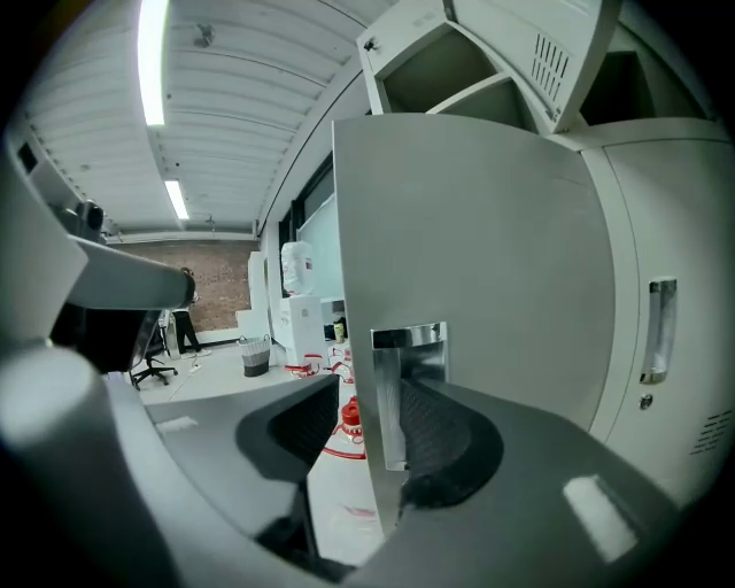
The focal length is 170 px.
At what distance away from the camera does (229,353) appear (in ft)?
8.725

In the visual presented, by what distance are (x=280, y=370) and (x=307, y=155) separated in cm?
275.3

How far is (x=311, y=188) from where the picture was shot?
95.87 inches

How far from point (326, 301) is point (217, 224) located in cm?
373.6

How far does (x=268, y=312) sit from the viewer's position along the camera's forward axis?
3330 millimetres

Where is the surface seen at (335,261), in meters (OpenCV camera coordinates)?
(-0.384, -0.335, 1.895)

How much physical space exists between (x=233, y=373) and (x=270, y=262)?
2270 mm

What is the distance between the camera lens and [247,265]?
12.536 ft

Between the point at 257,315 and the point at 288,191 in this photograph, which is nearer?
the point at 288,191

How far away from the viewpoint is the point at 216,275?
11.041ft

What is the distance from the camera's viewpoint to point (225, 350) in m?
2.802

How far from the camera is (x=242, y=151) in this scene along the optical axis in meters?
1.649

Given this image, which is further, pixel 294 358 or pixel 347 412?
pixel 294 358

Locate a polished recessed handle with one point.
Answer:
(410,356)

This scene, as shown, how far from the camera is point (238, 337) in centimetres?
349.3

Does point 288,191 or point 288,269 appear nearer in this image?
point 288,269

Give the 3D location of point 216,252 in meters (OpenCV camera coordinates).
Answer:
(-3.757, -0.959, 3.368)

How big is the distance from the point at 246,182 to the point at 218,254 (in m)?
2.177
